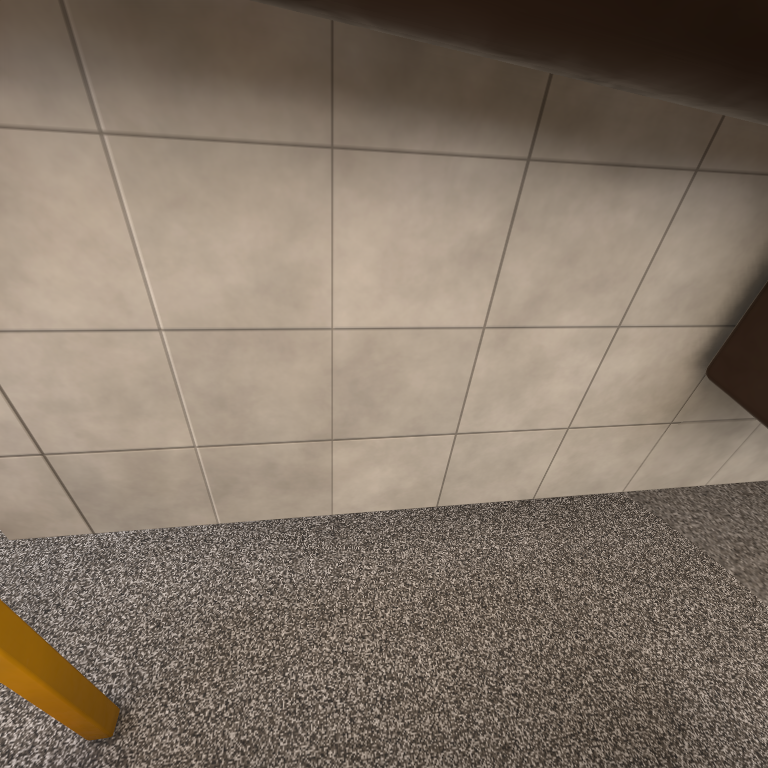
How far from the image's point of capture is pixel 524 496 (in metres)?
1.15

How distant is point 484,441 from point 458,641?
2.372 ft

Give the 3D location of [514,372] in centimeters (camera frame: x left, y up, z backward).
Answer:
(-26.8, 2.4, -85.1)

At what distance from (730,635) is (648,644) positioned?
0.30 meters

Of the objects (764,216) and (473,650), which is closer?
(764,216)

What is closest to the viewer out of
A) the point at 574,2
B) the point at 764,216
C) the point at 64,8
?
the point at 574,2

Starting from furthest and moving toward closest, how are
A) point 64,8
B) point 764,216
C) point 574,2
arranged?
1. point 764,216
2. point 64,8
3. point 574,2

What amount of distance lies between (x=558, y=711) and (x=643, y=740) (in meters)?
0.22

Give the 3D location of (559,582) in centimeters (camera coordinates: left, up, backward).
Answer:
(-61.3, -69.4, -144.7)

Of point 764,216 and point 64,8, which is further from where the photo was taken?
point 764,216

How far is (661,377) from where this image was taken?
923mm

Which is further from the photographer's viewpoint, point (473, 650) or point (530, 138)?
point (473, 650)

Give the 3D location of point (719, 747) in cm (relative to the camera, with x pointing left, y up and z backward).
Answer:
(-90.8, -98.4, -112.1)

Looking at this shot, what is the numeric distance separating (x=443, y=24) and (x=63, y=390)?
785 millimetres

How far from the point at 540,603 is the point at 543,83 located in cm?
144.3

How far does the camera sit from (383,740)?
107.7cm

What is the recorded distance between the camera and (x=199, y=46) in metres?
0.47

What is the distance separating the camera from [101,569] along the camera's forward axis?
136.0 centimetres

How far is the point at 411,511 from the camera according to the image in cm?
162.6

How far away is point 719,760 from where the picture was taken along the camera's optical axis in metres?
1.10

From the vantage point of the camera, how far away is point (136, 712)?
108.3 centimetres

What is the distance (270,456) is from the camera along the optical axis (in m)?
0.90

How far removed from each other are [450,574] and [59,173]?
4.767ft
